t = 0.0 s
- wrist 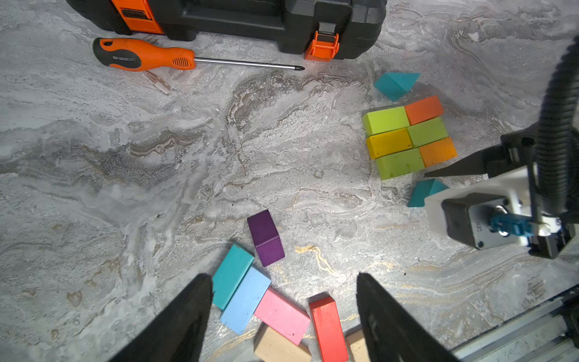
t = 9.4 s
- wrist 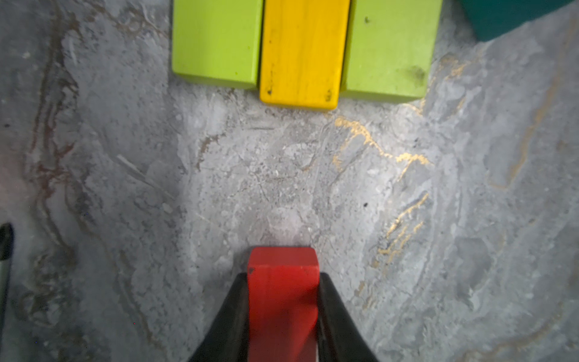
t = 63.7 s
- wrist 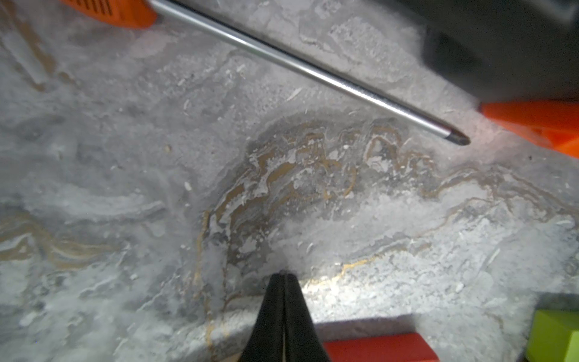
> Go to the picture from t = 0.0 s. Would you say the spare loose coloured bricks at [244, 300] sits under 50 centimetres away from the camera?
Yes.
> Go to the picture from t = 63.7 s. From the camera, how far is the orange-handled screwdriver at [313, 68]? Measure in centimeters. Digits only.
8.8
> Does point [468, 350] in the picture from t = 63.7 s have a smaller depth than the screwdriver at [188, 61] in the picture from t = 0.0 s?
Yes.
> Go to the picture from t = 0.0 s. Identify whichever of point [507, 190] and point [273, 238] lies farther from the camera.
point [273, 238]
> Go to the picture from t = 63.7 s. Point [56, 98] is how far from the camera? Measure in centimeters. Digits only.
8.0
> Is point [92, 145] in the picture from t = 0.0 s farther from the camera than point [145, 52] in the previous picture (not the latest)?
Yes.
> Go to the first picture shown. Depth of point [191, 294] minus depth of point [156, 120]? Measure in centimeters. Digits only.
-17.7
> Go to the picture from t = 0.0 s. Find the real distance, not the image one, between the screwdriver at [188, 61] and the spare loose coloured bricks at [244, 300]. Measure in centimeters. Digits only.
27.8
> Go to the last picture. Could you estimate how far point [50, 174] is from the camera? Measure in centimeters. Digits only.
8.3
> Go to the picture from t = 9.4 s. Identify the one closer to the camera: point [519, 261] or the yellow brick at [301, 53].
yellow brick at [301, 53]
